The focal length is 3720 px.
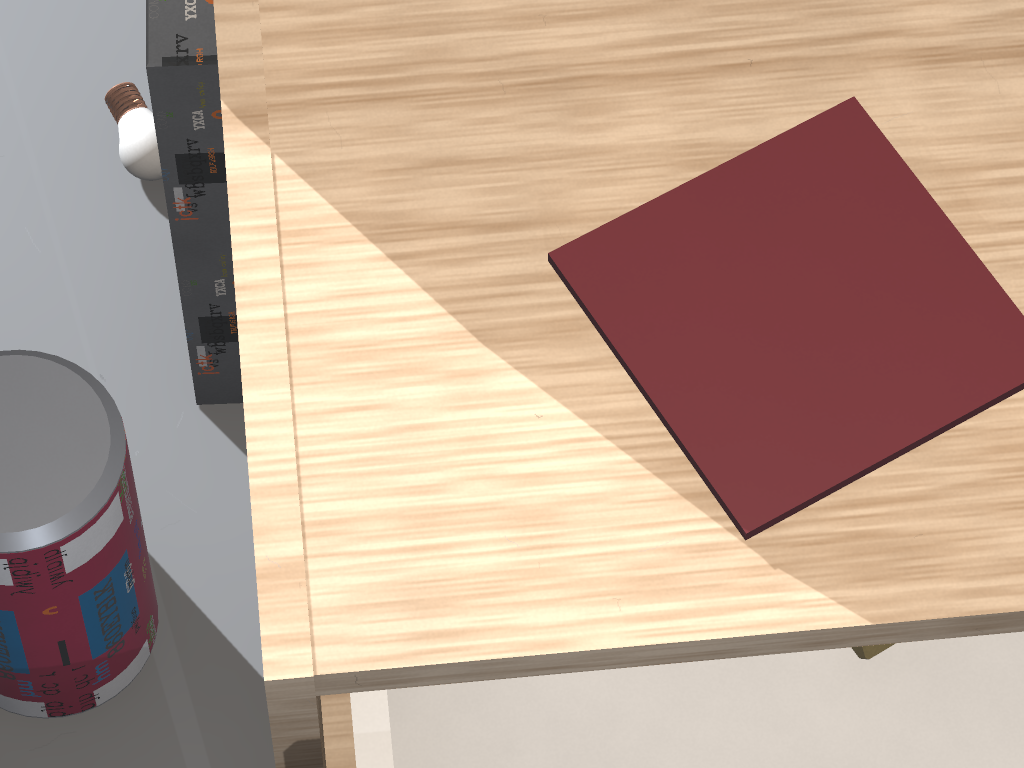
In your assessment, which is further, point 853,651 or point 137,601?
point 137,601

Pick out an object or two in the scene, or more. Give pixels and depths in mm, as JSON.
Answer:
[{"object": "tile", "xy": [799, 315], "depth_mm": 811}]

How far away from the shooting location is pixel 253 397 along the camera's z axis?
0.804 metres

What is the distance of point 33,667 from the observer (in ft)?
3.666

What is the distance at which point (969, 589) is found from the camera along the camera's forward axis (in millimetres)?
782

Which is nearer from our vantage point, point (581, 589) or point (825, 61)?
point (581, 589)

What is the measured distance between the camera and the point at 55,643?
110.5 centimetres

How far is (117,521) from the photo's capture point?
1.075 meters

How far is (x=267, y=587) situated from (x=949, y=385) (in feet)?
0.503

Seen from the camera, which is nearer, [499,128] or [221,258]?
[499,128]

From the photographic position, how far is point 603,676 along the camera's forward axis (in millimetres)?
895

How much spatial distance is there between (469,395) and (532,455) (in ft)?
0.066

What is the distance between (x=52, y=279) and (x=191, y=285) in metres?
0.105

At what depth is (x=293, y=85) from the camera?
0.845m

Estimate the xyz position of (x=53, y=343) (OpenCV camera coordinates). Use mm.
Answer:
(-150, -13, 1220)

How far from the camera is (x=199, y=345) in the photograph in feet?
3.855

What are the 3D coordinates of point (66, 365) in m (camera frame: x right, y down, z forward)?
(-0.129, -0.005, 1.077)

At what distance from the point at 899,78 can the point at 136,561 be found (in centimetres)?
35.3
